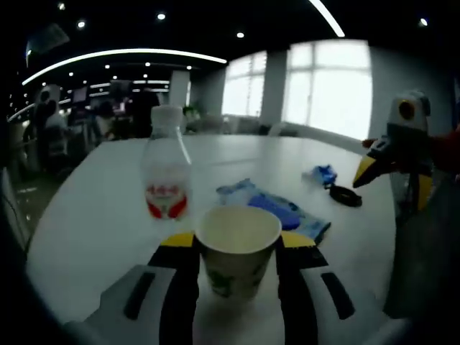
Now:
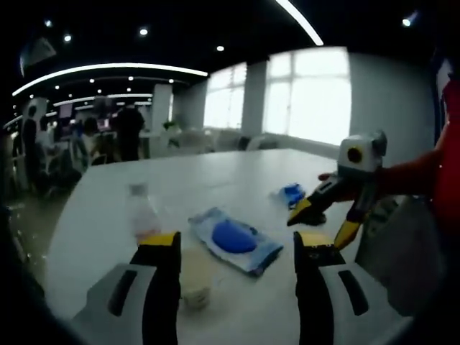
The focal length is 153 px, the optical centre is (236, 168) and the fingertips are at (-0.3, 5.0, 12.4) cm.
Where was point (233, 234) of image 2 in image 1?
[271, 209]
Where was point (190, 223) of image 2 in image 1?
[219, 194]
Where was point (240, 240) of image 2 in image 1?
[279, 216]
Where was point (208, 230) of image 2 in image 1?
[240, 202]
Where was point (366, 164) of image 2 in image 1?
[418, 122]
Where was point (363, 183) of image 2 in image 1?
[415, 145]
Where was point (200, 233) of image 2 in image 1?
[231, 205]
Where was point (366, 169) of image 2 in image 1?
[417, 128]
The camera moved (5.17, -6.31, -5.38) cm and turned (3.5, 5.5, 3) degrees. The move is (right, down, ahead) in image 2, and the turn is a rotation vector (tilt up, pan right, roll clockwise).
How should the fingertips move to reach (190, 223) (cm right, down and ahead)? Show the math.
In image 1: (219, 194)
Lens distortion: too large to triangulate
Depth by eye ≈ 34.7 cm
Right of the camera ≈ -11.2 cm
Down from the camera ≈ 13.6 cm
From the fingertips = (right, down, depth) - fingertips = (-11.2, 13.6, 34.7) - (-0.3, 5.0, 12.4) = (-10.9, 8.6, 22.3) cm
Would closing now pinch that exact spot? no
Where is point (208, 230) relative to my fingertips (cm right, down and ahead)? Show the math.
In image 1: (240, 202)
Lens distortion: too large to triangulate
Depth by eye ≈ 33.7 cm
Right of the camera ≈ -6.6 cm
Down from the camera ≈ 14.7 cm
From the fingertips = (right, down, depth) - fingertips = (-6.6, 14.7, 33.7) - (-0.3, 5.0, 12.4) = (-6.3, 9.7, 21.3) cm
Would closing now pinch that exact spot? no
